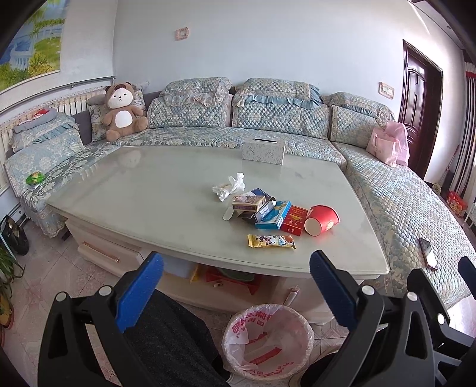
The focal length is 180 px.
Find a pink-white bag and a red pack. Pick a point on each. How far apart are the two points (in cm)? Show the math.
Pink-white bag: pixel (268, 339), depth: about 56.7 cm
Red pack: pixel (294, 220), depth: about 45.7 cm
Gap across the image: about 50.5 cm
Depth gap = 56.7 - 45.7 = 11.0 cm
Straight-line distance = sqrt(gap across the image^2 + depth gap^2) = sqrt(50.5^2 + 11.0^2) = 51.7 cm
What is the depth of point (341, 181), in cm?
70.1
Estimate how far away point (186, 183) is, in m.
0.648
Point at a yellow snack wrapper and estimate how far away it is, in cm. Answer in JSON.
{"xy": [271, 241], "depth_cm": 39.4}
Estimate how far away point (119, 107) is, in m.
1.462
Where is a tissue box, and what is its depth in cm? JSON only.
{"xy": [263, 151], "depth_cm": 78.8}
